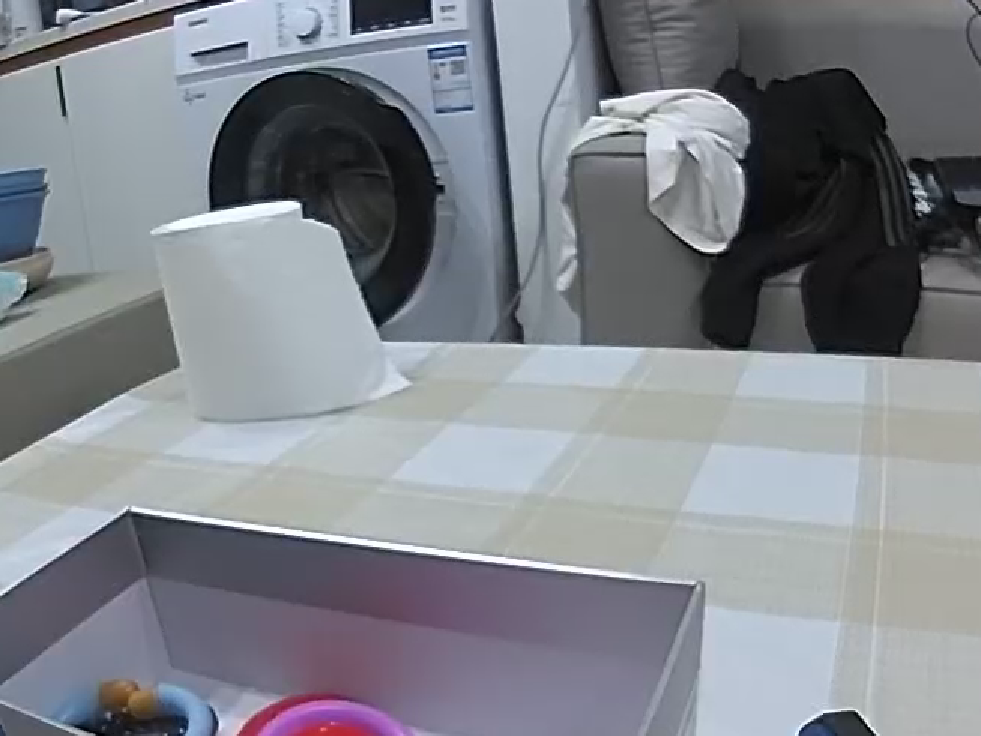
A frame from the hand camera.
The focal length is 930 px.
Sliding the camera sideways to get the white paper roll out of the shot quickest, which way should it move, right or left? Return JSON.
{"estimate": "right"}
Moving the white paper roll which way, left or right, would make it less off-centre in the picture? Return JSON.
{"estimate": "right"}
